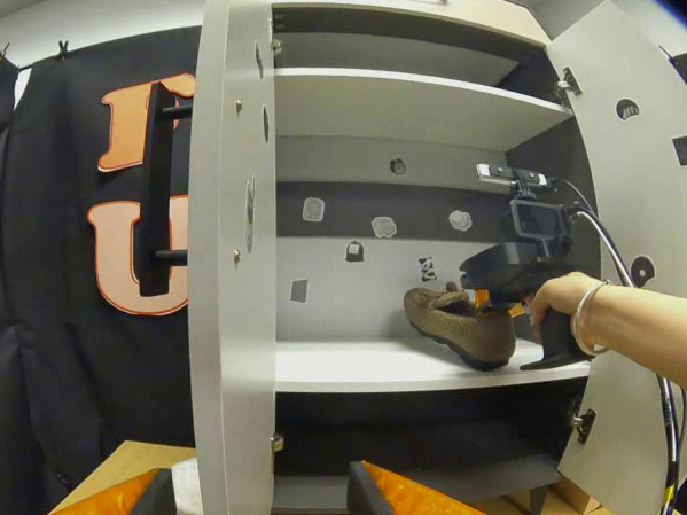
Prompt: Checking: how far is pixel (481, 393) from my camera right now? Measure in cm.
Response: 71.3 cm.

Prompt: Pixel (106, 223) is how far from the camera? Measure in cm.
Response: 80.2 cm.

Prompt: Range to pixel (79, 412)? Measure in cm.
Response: 74.3 cm.

